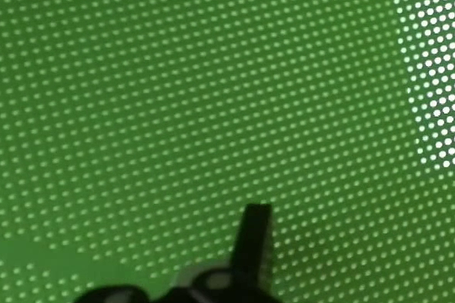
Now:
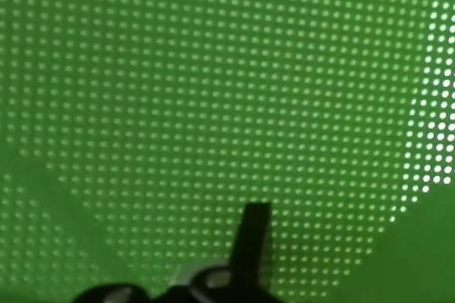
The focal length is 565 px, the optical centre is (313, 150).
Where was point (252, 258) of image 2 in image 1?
on the gripper
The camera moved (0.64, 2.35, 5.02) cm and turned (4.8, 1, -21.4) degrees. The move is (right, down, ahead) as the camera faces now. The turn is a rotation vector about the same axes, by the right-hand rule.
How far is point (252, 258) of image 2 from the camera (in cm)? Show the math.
Same point in image 1: it moves with the camera, so can't triangulate
Depth: about 12.6 cm
